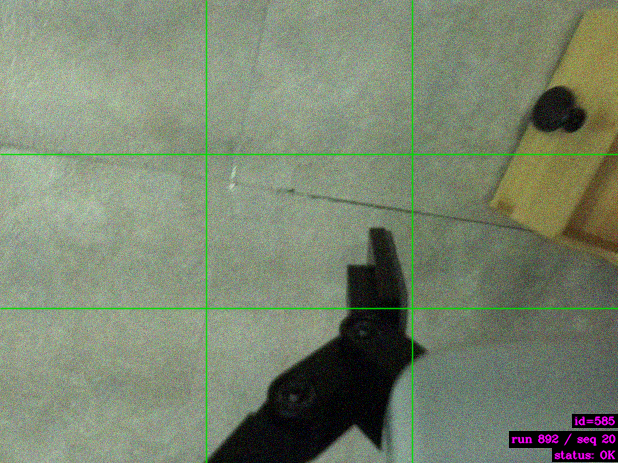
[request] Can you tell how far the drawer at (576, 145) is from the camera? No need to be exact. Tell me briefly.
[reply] Approximately 29 cm.
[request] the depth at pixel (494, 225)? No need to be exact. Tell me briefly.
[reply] Looks like 37 cm.
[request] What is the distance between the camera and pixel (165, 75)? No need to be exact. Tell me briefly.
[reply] Pixel (165, 75) sits about 26 cm away.
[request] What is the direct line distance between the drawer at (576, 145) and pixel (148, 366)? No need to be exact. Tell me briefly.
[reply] Just about 33 cm.
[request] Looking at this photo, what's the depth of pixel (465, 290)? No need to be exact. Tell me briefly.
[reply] 39 cm.
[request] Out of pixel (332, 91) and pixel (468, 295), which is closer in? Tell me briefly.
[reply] The nearer one is pixel (332, 91).
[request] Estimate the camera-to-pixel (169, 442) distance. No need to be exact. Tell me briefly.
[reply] About 36 cm.
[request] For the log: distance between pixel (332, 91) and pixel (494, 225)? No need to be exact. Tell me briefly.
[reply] My estimate is 18 cm.
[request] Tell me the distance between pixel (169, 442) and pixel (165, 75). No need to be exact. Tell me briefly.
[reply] roughly 27 cm
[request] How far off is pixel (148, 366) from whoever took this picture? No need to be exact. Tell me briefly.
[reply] 33 cm or so.
